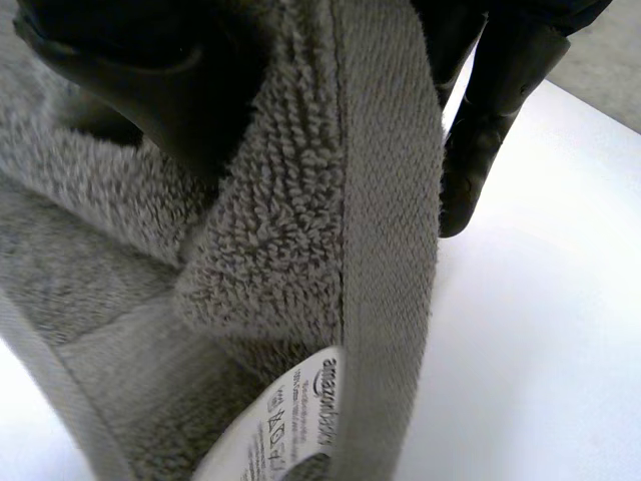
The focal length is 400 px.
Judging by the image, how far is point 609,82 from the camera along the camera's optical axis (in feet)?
1.570

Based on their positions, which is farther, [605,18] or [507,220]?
[605,18]

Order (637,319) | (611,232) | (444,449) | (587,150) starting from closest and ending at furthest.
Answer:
(444,449), (637,319), (611,232), (587,150)

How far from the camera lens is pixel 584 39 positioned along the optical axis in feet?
1.563

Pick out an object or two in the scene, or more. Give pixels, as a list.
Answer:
- white label (291, 422)
- towel (301, 230)

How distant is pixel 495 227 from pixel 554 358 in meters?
0.090

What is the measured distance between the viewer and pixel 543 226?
271mm

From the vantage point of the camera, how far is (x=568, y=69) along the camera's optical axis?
49.9 cm

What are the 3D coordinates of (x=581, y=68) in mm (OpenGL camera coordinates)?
(332, 212, -491)

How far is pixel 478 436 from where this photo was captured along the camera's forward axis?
15.5cm

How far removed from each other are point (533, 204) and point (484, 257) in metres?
0.090

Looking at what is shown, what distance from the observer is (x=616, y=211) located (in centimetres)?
32.0

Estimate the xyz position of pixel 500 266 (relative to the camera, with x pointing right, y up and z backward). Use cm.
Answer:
(10.7, -1.7, -23.0)

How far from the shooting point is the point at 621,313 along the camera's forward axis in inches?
9.03

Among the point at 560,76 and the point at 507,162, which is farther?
the point at 560,76

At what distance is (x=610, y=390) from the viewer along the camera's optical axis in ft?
0.615

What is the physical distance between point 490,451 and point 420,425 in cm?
2.9

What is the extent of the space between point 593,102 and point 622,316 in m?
0.385
